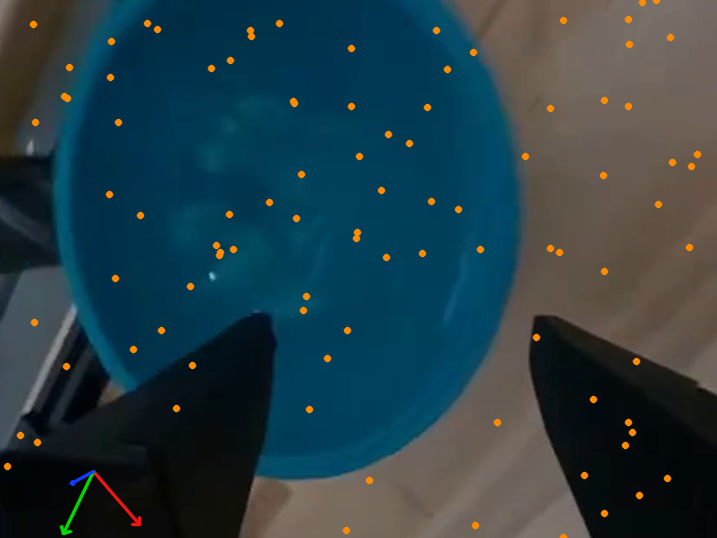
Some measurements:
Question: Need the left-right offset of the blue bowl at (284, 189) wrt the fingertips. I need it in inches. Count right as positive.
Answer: -1.5

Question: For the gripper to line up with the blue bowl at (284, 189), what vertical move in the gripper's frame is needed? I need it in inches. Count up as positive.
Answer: 0.3

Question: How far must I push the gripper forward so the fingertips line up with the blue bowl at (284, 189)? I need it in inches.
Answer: 3.6

